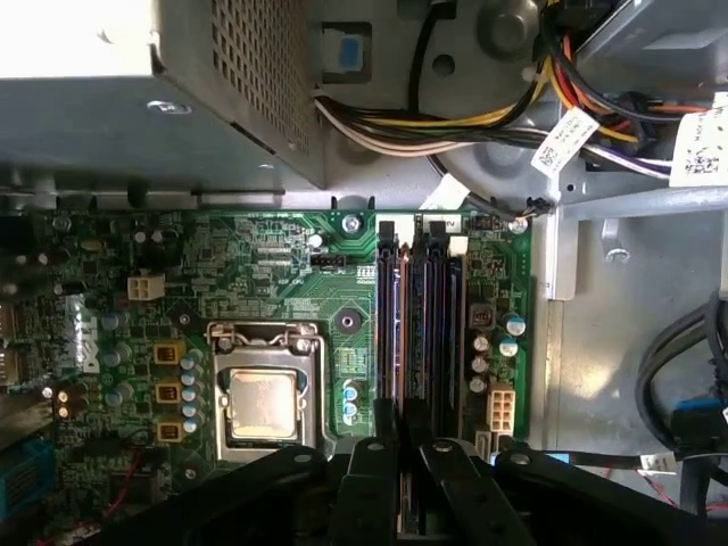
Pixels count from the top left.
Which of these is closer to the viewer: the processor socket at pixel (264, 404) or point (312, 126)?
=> point (312, 126)
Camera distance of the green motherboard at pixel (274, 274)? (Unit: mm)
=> 201
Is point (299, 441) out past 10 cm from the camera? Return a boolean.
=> true
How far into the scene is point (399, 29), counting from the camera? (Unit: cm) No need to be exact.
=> 20
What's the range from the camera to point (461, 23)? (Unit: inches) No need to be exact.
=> 8
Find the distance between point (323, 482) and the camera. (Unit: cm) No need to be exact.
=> 11
